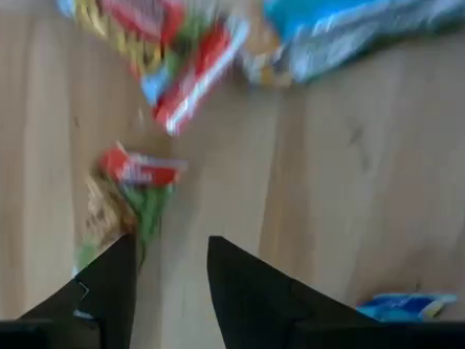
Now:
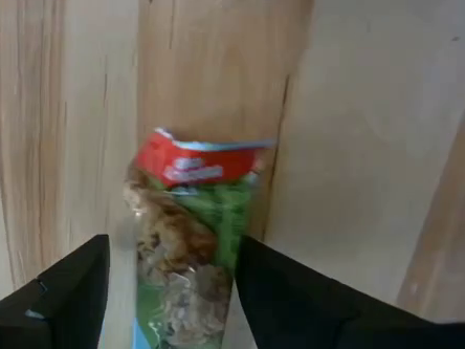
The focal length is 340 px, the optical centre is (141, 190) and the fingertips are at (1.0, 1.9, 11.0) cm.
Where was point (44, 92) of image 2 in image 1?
[11, 182]
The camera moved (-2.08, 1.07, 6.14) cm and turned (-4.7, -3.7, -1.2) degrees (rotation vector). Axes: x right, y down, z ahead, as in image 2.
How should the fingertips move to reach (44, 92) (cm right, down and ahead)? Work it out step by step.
In image 1: (11, 182)
Lens distortion: small
Without the rotation = (11, 182) rotated by (4.7, 3.7, 1.2) degrees = (35, 152)
Parallax in y = 152 - 92 = 60 px
Pixels from centre = 152 - 190 = -38 px
Depth = (focal length * move down - pixels from centre * move ahead) / parallax = (340 * 1.07 - (-38) * 6.14) / 60 = (363.8 - (-233.32)) / 60 = 597.12 / 60 = 10.0 cm
Right of the camera = (x - centre x) * depth / focal length = (44 - 141) * 10.0 / 340 = -2.9 cm
Down from the camera = (y - centre y) * depth / focal length = (92 - 190) * 10.0 / 340 = -2.9 cm
Offset = (right, down, depth) - fingertips = (-2.9, -2.9, 10.0) - (1.0, 1.9, 11.0) = (-3.9, -4.8, -1.0) cm
Would closing now pinch that exact spot? no
